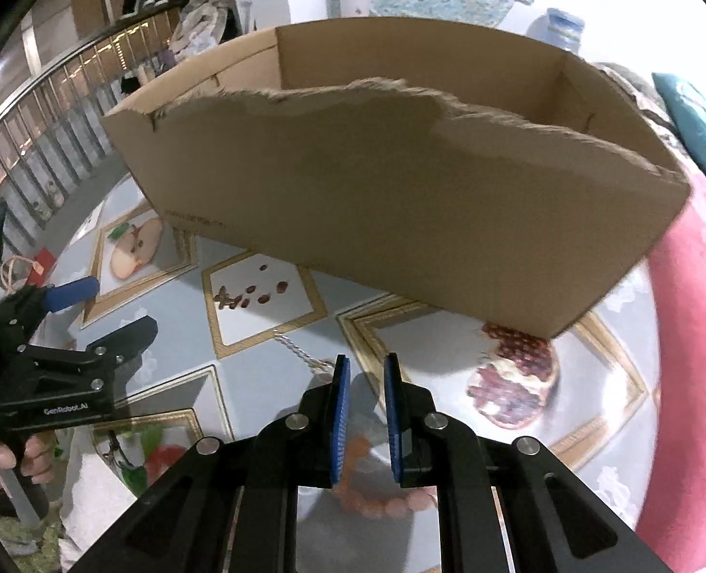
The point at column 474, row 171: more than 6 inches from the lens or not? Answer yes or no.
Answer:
no
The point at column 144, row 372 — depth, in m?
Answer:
It's about 0.136 meters away.
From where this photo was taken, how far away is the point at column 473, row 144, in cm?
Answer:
The camera is 6.8 centimeters from the point at column 473, row 144.
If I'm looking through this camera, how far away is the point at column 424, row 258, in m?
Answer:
0.119 meters or so.
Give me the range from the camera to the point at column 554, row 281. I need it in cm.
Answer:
The point at column 554, row 281 sits about 9.6 centimeters away.
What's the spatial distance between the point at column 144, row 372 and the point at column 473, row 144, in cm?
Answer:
About 19.1 centimeters, straight-line.
